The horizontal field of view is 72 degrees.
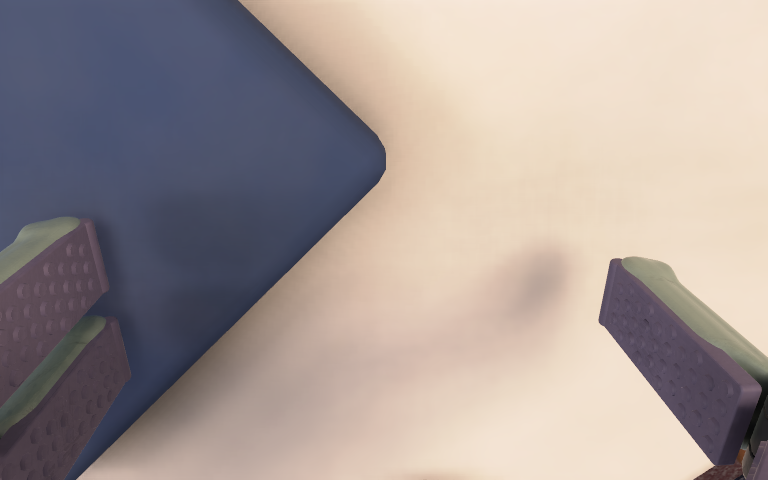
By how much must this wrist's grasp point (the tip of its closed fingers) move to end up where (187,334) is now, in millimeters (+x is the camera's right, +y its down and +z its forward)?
(-49, 12, 15)

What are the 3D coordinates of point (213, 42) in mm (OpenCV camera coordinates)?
(-37, -43, 116)

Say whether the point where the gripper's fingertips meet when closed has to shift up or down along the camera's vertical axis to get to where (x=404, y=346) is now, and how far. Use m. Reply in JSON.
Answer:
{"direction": "down", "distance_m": 0.022}

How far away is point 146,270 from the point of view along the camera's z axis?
5.44 inches

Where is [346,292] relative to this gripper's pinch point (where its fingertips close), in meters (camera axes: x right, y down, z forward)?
(-0.007, 0.003, 0.037)

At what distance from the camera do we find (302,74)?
12.5cm

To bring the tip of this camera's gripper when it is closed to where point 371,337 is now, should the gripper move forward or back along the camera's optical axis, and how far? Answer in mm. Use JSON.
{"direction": "forward", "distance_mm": 45}

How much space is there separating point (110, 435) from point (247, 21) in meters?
0.127

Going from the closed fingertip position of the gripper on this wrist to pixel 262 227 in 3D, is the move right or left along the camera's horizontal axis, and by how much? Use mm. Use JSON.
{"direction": "left", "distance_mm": 26}

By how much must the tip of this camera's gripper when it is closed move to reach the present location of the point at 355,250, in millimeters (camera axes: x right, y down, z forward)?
(-4, -10, 31)

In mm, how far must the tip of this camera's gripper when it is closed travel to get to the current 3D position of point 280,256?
25

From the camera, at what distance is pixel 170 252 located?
136 mm

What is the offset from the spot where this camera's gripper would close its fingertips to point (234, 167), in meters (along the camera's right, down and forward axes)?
(-0.031, -0.031, -0.004)

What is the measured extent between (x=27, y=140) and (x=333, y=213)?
0.238ft

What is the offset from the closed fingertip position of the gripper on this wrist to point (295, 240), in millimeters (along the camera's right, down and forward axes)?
(-18, -13, 5)

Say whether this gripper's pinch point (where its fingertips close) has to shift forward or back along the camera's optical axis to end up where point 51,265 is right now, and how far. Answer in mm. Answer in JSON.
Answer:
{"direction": "back", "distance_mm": 29}

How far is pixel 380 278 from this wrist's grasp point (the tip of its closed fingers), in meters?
0.036

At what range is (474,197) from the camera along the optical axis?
0.158m

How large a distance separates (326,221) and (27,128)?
0.234ft

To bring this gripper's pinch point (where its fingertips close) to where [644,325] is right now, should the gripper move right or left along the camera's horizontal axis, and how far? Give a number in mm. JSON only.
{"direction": "right", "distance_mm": 61}
